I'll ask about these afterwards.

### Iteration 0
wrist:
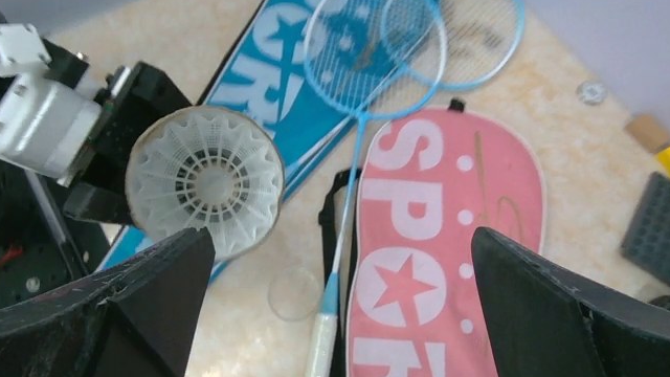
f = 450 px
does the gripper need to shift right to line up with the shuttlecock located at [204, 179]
no

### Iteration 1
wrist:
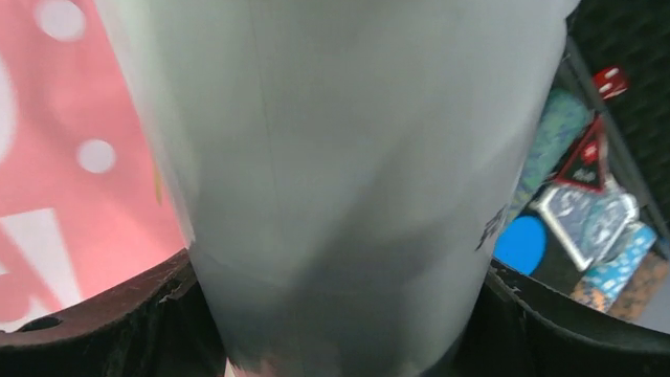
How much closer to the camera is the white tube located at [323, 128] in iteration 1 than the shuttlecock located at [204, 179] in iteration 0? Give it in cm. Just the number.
15.7
